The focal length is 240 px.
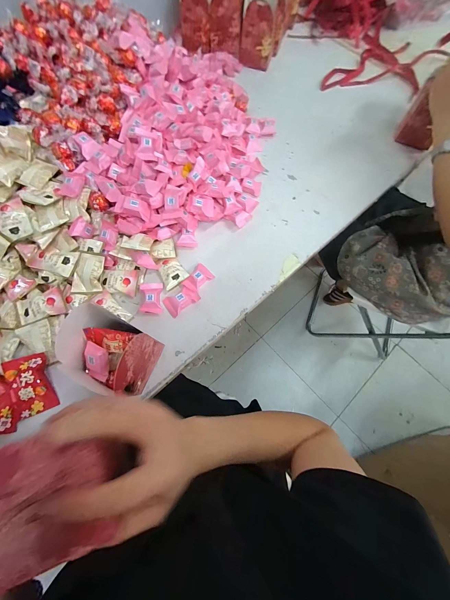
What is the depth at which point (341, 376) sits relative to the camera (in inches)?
42.53

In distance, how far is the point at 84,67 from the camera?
42.8cm

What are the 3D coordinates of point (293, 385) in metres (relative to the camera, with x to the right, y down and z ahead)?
(0.293, 0.368, 1.039)

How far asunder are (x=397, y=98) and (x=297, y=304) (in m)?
0.763

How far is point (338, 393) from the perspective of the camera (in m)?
1.054

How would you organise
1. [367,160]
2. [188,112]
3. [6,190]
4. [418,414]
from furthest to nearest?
[418,414]
[367,160]
[188,112]
[6,190]

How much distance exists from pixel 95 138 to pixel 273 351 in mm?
956

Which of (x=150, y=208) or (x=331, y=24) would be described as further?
(x=331, y=24)

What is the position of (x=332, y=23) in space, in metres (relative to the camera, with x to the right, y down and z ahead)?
(0.315, -0.810, 0.707)

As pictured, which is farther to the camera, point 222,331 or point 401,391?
point 401,391

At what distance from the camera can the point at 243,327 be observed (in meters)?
1.117

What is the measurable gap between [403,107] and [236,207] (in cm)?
55.0

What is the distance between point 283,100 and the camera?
0.607 metres

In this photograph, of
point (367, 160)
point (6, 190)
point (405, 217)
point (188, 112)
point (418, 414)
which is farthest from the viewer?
point (418, 414)

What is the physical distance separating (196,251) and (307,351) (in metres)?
0.865

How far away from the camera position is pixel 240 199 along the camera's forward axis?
460 mm

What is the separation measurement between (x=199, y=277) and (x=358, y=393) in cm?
101.1

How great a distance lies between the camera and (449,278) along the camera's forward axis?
580 millimetres

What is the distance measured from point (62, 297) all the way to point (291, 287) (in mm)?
980

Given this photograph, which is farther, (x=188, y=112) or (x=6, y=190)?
(x=188, y=112)

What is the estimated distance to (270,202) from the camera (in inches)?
19.02

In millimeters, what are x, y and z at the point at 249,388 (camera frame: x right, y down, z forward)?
(104, 376, 1023)

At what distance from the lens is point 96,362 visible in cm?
28.7
